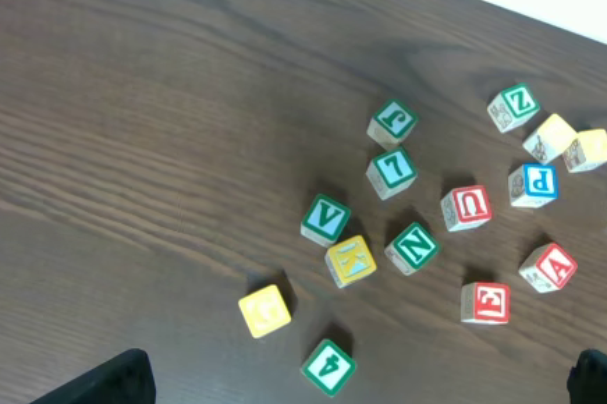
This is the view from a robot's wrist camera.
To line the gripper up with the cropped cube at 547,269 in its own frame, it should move 157 mm right and 132 mm down.
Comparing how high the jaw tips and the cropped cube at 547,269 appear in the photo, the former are lower.
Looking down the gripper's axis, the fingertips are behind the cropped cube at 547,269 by 246 mm.
